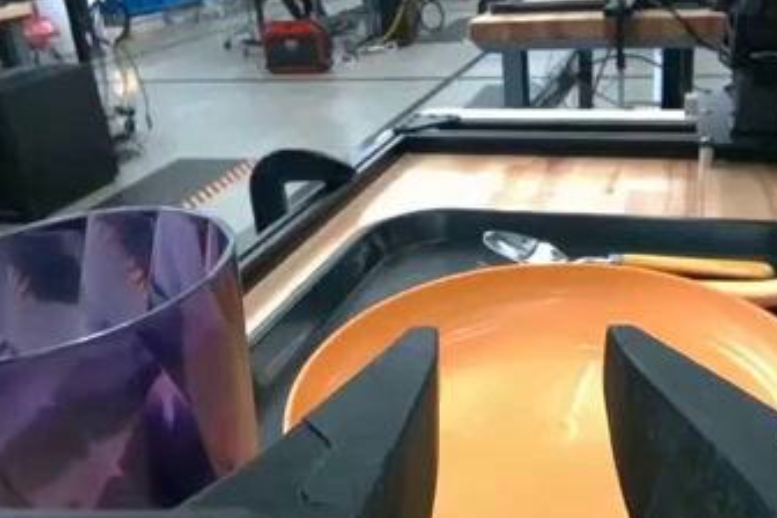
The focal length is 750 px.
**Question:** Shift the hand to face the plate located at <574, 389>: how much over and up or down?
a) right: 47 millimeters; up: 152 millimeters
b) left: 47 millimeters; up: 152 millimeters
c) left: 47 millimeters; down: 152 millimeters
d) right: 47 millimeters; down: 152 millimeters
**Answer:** d)

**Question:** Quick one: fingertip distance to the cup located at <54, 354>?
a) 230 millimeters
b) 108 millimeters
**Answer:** b)

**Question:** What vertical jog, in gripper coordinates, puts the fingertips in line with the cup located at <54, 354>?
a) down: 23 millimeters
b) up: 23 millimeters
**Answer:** a)

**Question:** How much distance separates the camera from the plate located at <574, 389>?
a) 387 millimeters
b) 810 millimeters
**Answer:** a)

